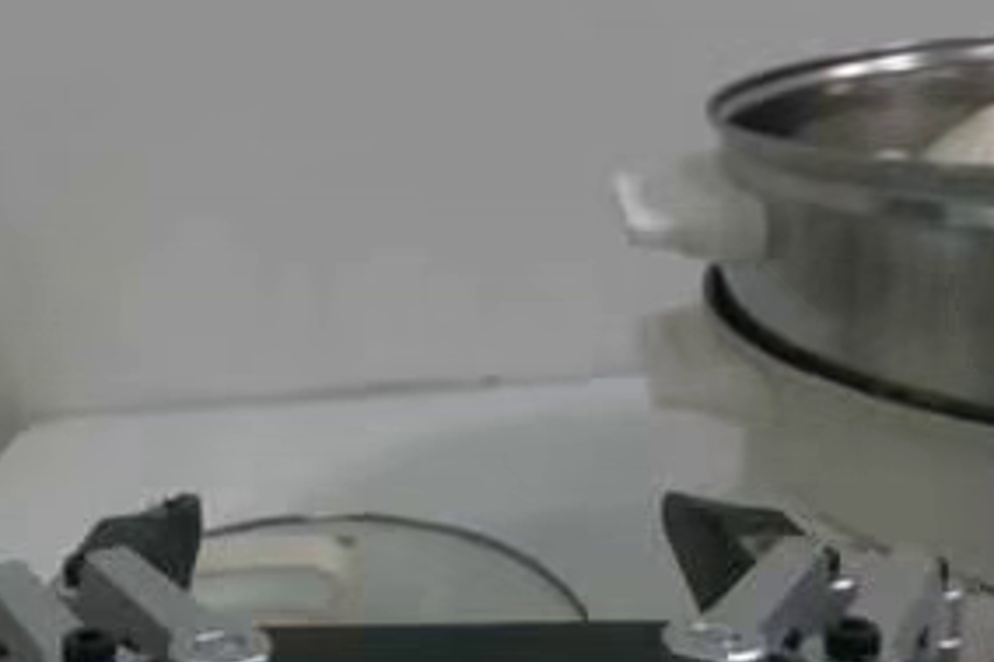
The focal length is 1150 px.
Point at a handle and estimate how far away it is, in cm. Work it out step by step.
Pixel: (687, 215)
Endpoints: (621, 208), (764, 208)
Span in pixels = 764 - 621 = 143 px
Physical span: about 5.0 cm
Distance from the camera = focal length * physical span / span in pixels = 1150 * 5.0 / 143 = 40.2 cm
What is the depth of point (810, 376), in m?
0.358
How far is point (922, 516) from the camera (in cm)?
33.8
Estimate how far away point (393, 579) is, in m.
0.542
